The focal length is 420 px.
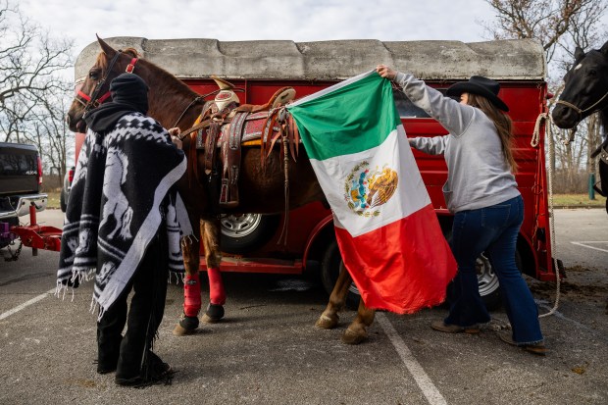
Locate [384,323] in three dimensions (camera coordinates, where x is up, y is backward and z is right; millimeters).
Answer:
(-1083, -3742, 726)

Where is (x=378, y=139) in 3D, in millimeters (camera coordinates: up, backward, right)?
(434, -2883, 512)

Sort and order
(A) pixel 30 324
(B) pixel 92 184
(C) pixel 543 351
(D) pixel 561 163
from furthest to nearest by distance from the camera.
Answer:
(D) pixel 561 163
(A) pixel 30 324
(C) pixel 543 351
(B) pixel 92 184

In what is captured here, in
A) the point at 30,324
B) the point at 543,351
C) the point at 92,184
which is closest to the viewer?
the point at 92,184

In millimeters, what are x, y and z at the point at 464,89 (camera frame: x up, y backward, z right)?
(834, -3082, 1186)

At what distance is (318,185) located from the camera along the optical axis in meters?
3.39

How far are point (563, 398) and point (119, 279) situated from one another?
8.76 feet

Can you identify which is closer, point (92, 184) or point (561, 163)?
point (92, 184)

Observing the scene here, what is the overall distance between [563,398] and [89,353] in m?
3.13

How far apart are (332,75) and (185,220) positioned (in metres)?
2.09

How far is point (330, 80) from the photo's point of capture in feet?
13.3

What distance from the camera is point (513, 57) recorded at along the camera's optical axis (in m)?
3.92

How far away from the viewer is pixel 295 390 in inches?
99.3

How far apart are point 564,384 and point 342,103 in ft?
7.63

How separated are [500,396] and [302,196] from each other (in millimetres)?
1909

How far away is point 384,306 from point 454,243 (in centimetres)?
85

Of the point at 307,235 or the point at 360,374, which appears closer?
the point at 360,374

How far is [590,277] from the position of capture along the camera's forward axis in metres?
5.64

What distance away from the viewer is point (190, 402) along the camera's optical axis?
2385 millimetres

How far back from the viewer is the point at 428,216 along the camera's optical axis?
2.78 metres

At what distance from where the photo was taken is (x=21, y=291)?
15.4ft

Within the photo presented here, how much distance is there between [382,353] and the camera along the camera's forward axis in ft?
10.1

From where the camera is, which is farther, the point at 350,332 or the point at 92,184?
the point at 350,332
